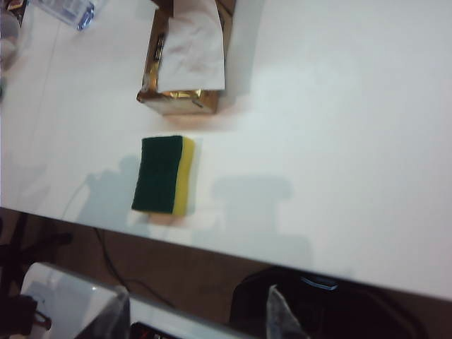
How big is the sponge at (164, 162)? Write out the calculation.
Real span ~ 9.9 cm
Endpoints: (158, 211), (168, 136)
Span in the image = sqrt((168 - 158)**2 + (211 - 136)**2) = 76 px
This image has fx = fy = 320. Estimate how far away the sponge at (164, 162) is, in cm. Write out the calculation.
Distance from the camera = focal length * real span / span in the image = 320 * 9.9 / 76 = 41.7 cm
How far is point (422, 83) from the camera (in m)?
0.302
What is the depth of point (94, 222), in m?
0.510
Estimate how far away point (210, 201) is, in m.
0.402
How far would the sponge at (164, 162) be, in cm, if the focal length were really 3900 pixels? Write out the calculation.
Distance from the camera = focal length * real span / span in the image = 3900 * 9.9 / 76 = 508.0 cm
